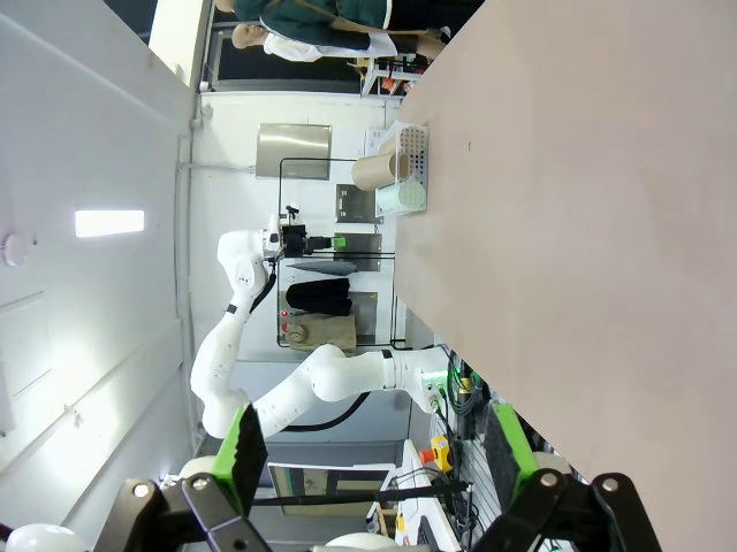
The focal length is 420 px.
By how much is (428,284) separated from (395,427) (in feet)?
13.39

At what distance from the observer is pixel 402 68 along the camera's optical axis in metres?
2.87

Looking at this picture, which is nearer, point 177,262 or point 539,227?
point 539,227

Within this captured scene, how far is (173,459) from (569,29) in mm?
4386

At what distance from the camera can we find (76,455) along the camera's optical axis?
182.3cm

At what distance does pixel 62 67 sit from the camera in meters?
1.46

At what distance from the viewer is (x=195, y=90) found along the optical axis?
3.61 meters

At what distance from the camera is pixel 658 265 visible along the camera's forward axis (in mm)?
268

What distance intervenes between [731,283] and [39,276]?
7.531ft

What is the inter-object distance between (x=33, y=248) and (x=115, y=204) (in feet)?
3.19

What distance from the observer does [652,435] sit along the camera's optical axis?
261mm

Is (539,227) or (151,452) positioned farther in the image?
(151,452)

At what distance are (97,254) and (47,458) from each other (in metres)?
1.25

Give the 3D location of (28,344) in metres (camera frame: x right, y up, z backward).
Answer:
(-1.595, -0.251, -1.475)

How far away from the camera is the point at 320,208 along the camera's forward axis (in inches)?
165.71

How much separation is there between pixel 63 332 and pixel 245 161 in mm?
2700

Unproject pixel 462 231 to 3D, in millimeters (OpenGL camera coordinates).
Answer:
(154, 100, -695)

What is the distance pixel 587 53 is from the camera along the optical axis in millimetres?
326

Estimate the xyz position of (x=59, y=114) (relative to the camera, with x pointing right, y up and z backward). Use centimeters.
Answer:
(-156.2, 88.3, -155.1)

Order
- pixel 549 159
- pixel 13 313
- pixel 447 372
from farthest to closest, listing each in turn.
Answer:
pixel 13 313 > pixel 447 372 > pixel 549 159

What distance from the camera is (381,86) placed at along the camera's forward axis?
10.888 feet

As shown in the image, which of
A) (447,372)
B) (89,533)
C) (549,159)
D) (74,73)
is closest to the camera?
(549,159)

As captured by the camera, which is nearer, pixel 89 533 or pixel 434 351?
pixel 434 351
